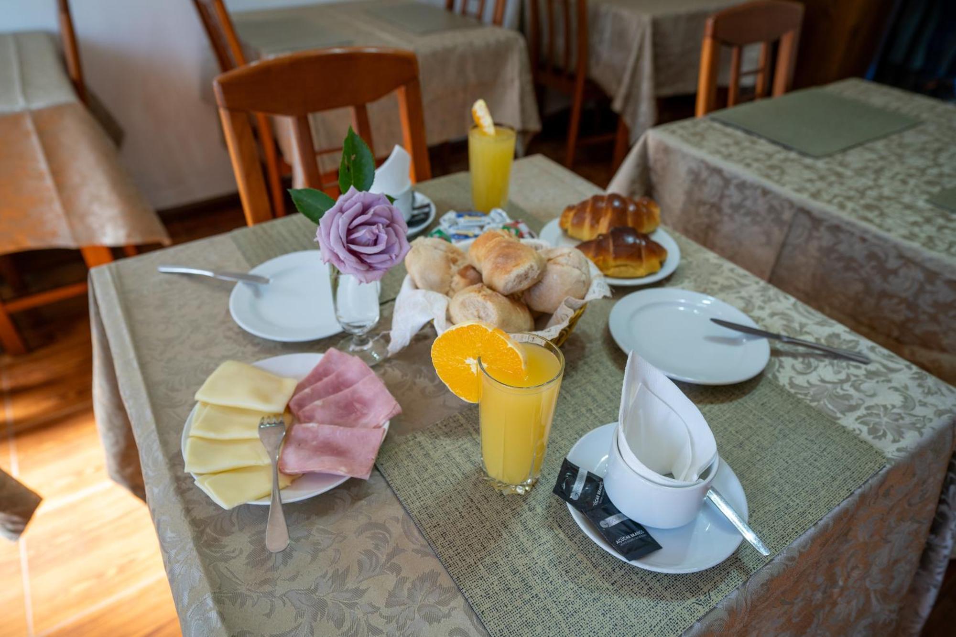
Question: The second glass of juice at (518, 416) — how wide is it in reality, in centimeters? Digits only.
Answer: 6

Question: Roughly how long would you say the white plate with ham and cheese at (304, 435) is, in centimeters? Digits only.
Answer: 19

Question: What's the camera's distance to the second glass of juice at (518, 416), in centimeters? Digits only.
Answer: 58

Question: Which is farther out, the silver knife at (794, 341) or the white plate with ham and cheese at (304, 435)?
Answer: silver knife

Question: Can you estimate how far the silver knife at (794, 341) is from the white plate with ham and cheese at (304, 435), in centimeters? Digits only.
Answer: 52

